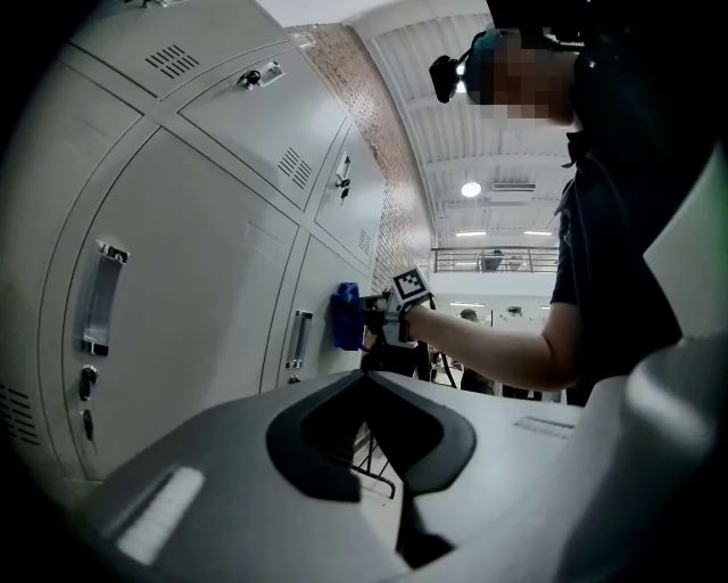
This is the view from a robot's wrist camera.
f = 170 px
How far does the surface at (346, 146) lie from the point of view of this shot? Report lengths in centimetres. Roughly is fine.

around 42cm

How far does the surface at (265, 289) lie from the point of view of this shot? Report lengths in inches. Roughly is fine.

around 9in

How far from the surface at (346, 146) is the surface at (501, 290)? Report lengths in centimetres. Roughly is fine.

around 534cm

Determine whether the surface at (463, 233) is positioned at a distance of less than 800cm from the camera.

yes

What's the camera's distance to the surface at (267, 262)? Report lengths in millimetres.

around 242mm

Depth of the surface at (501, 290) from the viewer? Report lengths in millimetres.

around 4059mm

